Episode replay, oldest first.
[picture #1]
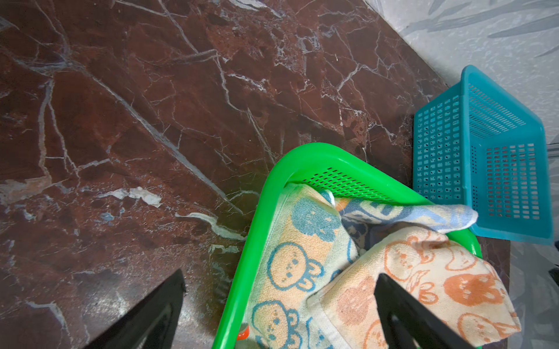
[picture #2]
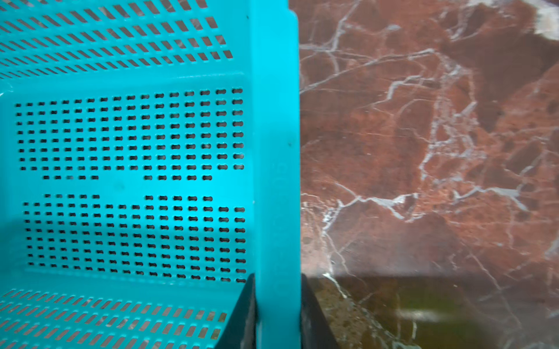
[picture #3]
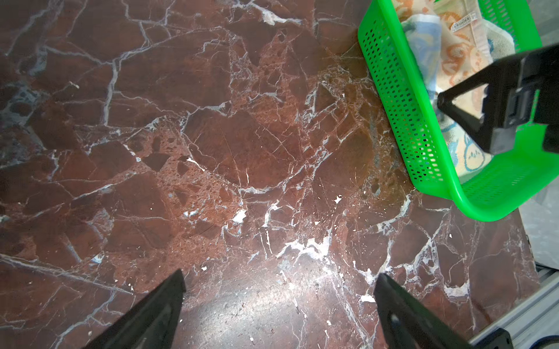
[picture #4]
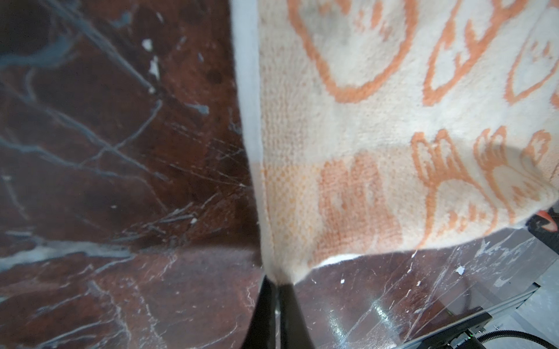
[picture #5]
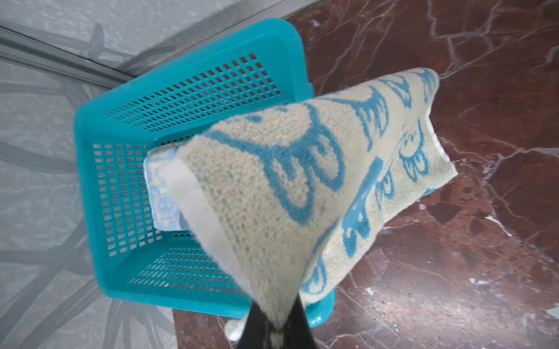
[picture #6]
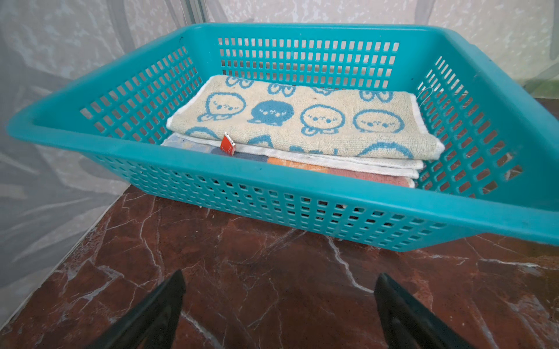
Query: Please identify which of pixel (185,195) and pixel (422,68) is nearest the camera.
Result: pixel (185,195)
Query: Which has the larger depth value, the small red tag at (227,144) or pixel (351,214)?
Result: the small red tag at (227,144)
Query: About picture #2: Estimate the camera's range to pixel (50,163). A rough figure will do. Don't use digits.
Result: nineteen centimetres
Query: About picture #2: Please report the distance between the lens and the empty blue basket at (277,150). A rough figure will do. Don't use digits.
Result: seven centimetres
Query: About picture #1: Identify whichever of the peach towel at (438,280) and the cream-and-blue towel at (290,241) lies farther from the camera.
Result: the peach towel
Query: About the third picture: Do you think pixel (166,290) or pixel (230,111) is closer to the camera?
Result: pixel (166,290)
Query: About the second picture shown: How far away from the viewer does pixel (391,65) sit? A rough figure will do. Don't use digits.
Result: sixteen centimetres
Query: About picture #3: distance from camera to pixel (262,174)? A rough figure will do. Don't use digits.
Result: twenty-nine centimetres
